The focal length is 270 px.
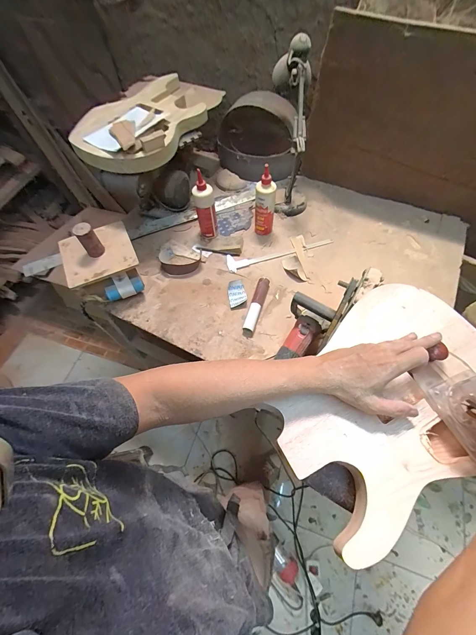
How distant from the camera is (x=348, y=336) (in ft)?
1.546

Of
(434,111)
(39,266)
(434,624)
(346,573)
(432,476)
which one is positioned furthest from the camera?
(346,573)

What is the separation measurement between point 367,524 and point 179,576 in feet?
0.728

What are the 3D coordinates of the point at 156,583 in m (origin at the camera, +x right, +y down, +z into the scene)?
(-0.075, 0.247, 0.252)

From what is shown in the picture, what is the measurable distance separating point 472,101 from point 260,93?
27.48 inches

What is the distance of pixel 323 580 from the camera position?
1.029 metres

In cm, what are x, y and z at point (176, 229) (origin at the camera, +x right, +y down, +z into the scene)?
(-23.1, -32.7, 101.1)

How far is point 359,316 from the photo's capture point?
478 millimetres

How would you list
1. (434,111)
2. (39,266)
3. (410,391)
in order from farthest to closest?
(39,266) → (434,111) → (410,391)

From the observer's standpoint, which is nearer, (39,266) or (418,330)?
(418,330)

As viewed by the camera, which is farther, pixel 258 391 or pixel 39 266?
pixel 39 266

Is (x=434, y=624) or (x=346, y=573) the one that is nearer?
(x=434, y=624)

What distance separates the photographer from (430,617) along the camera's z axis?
24.4cm

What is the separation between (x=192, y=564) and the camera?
1.055 feet

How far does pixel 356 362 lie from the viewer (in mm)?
373

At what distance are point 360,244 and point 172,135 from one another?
2.286ft

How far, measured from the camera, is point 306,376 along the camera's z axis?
0.370 metres

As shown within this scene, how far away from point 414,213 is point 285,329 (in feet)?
2.318

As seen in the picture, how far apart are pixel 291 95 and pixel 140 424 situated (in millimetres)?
1015

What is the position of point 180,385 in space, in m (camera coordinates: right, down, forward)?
(-0.070, 0.083, 0.331)

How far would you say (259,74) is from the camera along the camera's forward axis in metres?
1.019

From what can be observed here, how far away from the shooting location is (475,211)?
0.960 meters

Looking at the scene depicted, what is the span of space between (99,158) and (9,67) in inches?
39.49
